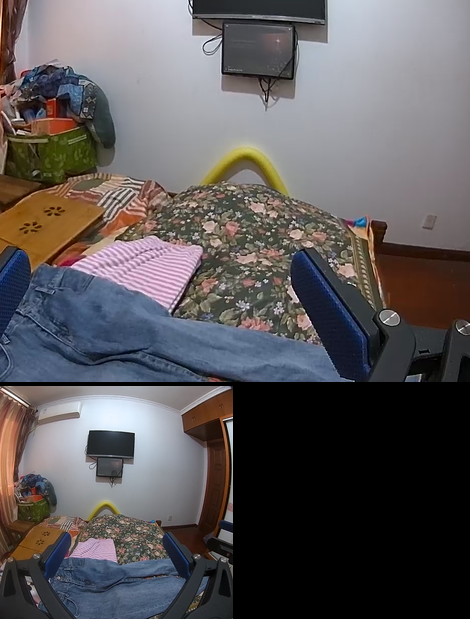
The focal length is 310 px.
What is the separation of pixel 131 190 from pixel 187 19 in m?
1.059

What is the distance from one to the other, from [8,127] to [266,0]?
1713mm

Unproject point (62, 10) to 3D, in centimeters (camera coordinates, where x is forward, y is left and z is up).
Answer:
(166.4, 114.5, 128.0)

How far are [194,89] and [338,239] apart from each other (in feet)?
4.168

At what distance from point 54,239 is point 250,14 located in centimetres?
141.4

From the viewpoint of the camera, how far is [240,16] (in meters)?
1.468

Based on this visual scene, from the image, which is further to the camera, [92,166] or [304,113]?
[92,166]

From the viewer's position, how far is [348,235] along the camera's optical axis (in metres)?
0.871

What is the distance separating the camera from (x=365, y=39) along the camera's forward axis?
57.60 inches

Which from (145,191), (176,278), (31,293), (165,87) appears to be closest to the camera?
(31,293)

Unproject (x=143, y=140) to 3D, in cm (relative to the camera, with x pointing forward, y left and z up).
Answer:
(191.2, 58.3, 32.2)

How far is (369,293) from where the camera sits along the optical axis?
665 millimetres

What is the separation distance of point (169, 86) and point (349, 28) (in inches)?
44.10

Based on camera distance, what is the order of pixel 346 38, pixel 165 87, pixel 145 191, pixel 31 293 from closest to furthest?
pixel 31 293 → pixel 145 191 → pixel 346 38 → pixel 165 87

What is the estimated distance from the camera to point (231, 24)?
1.498m

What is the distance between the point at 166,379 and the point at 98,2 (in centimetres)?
209.8

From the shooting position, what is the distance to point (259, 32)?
1.487 meters

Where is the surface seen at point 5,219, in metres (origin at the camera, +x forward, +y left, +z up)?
(0.866, 0.787, -0.116)

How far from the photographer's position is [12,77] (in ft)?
5.548

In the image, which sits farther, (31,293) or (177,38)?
(177,38)

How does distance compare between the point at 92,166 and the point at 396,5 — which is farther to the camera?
the point at 92,166

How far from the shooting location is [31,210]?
953 mm

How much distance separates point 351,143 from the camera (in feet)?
5.547
